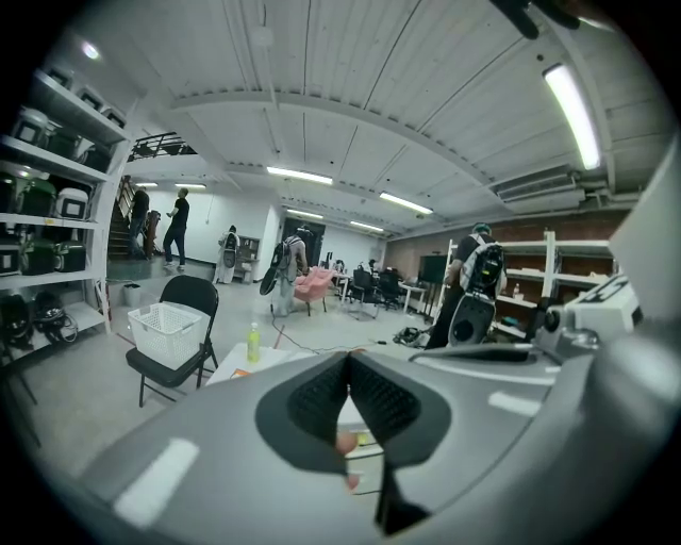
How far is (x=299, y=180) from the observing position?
3.15 m

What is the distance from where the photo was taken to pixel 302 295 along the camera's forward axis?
2.79 m

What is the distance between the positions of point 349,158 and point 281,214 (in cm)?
354.8

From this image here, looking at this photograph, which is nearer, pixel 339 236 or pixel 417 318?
pixel 417 318

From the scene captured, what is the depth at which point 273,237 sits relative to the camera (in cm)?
520.4

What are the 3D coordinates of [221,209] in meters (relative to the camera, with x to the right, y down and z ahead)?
(-3.716, -1.892, 3.909)

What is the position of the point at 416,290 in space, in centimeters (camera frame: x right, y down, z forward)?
(197.1, 50.0, 426.5)

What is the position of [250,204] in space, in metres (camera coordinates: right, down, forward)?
(-2.818, -1.992, 4.119)

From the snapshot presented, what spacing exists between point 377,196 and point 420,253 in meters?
2.50

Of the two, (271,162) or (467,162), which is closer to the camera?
(467,162)

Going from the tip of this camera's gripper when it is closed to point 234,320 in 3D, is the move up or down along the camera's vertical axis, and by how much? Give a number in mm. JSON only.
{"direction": "down", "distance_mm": 620}

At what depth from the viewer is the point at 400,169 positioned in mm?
2540

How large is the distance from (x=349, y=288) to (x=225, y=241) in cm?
343.0

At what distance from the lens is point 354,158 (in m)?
2.47

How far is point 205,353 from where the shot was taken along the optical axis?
677 millimetres

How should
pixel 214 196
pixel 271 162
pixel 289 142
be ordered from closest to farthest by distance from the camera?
pixel 289 142 < pixel 271 162 < pixel 214 196

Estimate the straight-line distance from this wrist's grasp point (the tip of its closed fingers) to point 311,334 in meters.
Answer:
2.20

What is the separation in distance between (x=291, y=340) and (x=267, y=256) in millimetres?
3901

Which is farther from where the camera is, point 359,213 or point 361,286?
point 359,213

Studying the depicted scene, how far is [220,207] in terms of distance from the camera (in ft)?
12.78

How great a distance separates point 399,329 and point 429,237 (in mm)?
3295

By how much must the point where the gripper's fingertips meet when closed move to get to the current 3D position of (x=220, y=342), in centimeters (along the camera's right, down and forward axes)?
(-134.7, 69.6, 126.7)

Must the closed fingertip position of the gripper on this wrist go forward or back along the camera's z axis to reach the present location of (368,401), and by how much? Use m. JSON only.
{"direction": "back", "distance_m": 0.031}

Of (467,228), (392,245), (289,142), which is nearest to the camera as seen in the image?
(289,142)

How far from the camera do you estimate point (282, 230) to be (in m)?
5.25

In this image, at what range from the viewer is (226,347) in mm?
1327

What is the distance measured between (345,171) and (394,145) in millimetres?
1247
